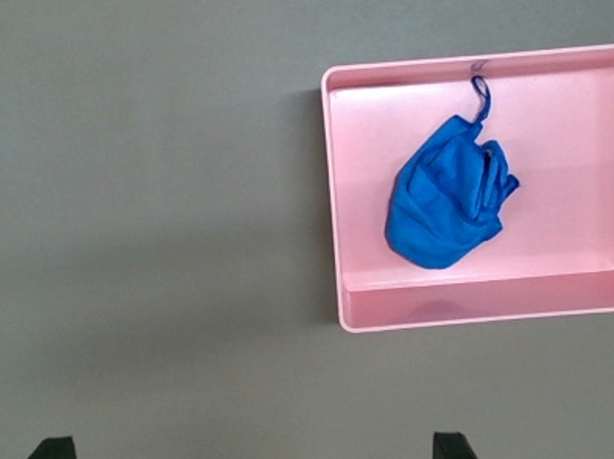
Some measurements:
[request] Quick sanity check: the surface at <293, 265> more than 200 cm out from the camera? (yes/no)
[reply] No
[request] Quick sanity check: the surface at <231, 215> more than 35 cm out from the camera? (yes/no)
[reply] Yes
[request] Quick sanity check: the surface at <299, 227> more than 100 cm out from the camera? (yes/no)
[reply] No
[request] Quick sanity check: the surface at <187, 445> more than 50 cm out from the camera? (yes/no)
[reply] Yes
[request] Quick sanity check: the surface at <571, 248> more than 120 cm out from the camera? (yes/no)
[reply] No
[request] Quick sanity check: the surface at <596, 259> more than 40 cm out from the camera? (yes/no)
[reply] Yes
